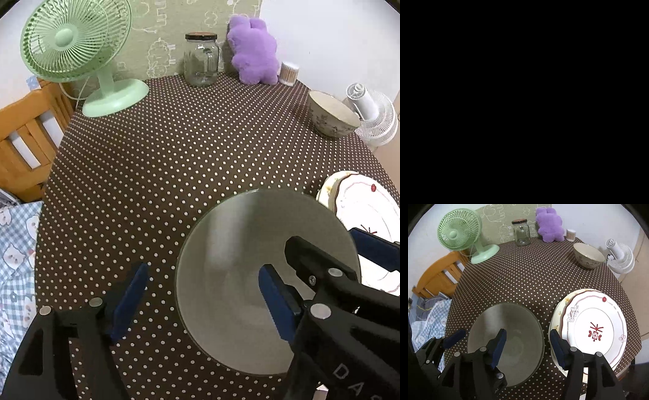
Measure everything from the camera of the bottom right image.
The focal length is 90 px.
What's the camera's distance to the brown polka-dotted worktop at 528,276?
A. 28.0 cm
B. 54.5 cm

A. 28.0 cm

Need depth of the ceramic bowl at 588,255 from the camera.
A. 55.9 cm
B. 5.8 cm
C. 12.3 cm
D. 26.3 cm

D. 26.3 cm

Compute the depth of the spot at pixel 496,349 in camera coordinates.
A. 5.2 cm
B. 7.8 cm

B. 7.8 cm

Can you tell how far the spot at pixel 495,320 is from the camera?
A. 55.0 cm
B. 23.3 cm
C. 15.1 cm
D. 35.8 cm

C. 15.1 cm

